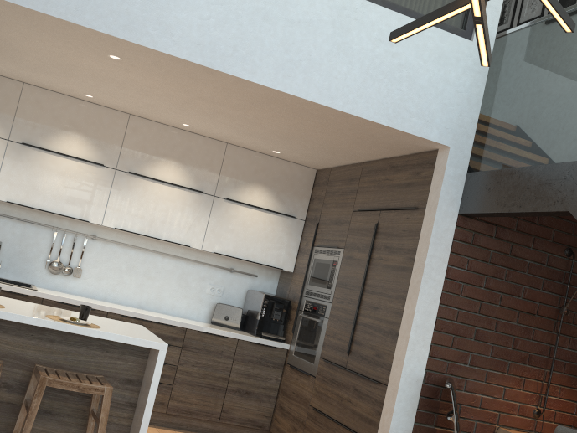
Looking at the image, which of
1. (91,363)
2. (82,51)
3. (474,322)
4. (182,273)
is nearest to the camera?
(91,363)

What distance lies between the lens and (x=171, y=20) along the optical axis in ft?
13.4

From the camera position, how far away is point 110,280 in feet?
20.7

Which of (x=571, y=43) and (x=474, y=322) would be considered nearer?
(x=571, y=43)

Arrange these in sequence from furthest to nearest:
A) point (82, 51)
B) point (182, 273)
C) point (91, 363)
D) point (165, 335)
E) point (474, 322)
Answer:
point (182, 273), point (165, 335), point (474, 322), point (82, 51), point (91, 363)

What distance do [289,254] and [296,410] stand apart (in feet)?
4.60

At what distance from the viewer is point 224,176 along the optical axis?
6.35 m

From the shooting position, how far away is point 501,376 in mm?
4851

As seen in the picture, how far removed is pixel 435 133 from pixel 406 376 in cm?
152

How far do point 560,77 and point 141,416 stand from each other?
3002mm

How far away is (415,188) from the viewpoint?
4987 millimetres

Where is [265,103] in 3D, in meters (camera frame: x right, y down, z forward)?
(-0.14, -0.71, 4.68)

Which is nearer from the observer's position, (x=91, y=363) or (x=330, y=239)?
(x=91, y=363)

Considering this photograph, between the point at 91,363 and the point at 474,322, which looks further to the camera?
the point at 474,322

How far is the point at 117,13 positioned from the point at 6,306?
5.60 feet

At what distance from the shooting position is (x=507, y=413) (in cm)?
488

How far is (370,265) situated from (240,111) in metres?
1.42

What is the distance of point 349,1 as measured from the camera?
448cm

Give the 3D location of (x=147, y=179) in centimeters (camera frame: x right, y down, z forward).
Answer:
(-117, -31, 611)

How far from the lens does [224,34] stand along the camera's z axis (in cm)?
419

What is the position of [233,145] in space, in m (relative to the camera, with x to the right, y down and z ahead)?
(-0.48, -0.61, 6.38)

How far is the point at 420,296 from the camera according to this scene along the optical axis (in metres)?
4.64

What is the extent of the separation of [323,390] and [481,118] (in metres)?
2.24
